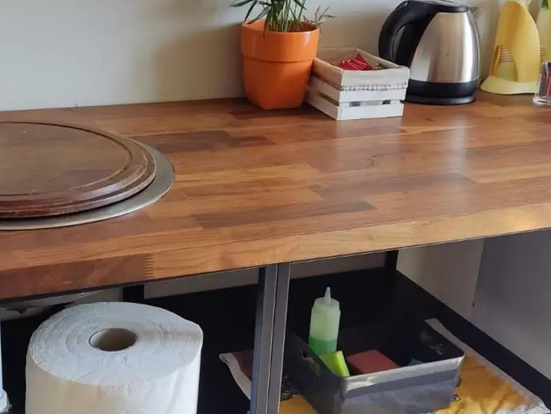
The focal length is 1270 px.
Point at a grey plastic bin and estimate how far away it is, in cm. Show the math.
Pixel: (378, 387)
Edges: (285, 380), (460, 366)
Apparent size = √((460 - 285)² + (380 - 366)²) = 176 px
True size ≈ 27.9 cm
Distance from the camera = focal length · true size / apparent size = 1270 · 27.9 / 176 = 201.3 cm
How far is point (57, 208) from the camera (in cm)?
165.3
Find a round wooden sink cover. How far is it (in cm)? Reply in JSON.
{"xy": [18, 169], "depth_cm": 175.6}
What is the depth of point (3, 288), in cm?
152.9
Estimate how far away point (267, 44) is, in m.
2.081
